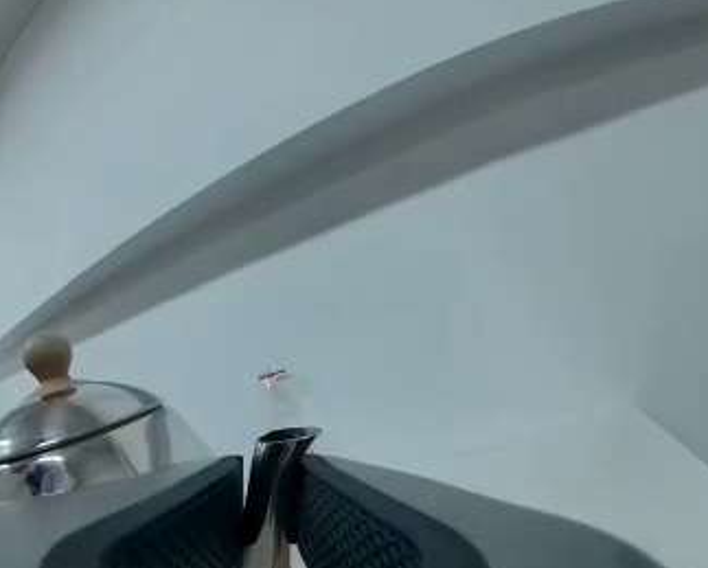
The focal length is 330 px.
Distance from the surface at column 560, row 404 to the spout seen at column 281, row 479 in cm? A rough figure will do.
Looks like 71 centimetres.
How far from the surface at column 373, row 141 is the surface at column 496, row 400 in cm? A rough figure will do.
~60 centimetres
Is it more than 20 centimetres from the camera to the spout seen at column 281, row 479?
nope
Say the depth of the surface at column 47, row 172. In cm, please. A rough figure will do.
The camera is 85 centimetres from the surface at column 47, row 172.
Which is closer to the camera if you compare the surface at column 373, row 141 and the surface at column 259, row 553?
Pretty sure it's the surface at column 259, row 553.
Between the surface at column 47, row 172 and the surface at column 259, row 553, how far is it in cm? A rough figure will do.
Best guess: 140 centimetres.
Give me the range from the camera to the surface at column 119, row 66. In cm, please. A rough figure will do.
74 centimetres, roughly.
